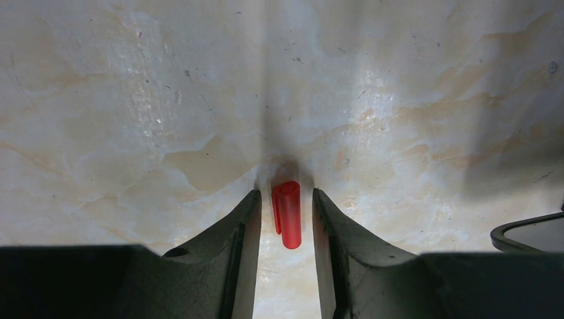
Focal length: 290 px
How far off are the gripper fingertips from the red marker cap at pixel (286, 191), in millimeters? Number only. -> 4
